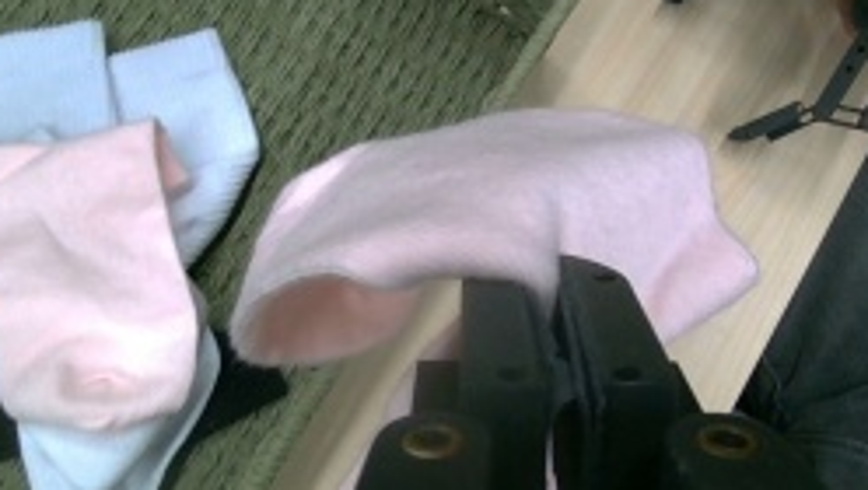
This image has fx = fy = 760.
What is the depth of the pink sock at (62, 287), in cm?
28.6
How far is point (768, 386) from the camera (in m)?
0.550
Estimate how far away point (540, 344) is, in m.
0.091
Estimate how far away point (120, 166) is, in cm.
29.3
